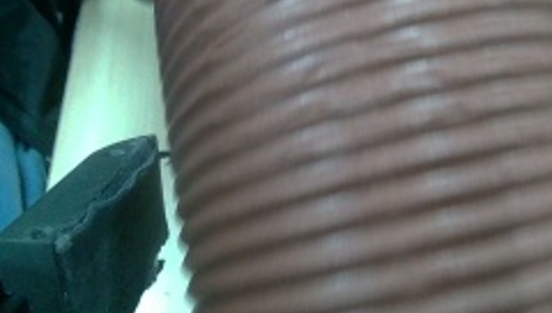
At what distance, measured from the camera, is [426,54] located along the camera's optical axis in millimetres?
51

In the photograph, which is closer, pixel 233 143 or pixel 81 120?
pixel 233 143

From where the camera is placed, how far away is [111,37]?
0.330m

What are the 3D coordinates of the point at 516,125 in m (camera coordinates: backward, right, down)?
(-0.053, 0.026, -0.003)

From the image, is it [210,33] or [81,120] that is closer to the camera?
[210,33]

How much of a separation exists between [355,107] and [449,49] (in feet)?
0.039

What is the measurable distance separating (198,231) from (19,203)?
217 millimetres

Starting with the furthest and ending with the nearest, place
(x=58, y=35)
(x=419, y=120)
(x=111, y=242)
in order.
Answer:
(x=58, y=35) → (x=111, y=242) → (x=419, y=120)

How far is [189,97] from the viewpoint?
0.215ft

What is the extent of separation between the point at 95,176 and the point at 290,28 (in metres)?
0.042

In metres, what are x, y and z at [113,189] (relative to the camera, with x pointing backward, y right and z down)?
(-0.076, -0.024, 0.005)

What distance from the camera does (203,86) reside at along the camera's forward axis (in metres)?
0.063

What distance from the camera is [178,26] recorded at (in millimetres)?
67

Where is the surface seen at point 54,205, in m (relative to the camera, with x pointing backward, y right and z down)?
(-0.072, -0.030, 0.007)

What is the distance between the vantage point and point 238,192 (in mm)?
60

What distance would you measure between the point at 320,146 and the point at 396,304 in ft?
0.061

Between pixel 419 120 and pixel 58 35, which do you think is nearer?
pixel 419 120

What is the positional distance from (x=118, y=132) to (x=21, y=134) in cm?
5.8

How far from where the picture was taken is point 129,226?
7.9 centimetres

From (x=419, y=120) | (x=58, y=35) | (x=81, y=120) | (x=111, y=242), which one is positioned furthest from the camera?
(x=58, y=35)

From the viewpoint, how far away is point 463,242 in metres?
0.051

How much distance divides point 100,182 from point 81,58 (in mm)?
274

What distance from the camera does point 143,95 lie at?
290 mm
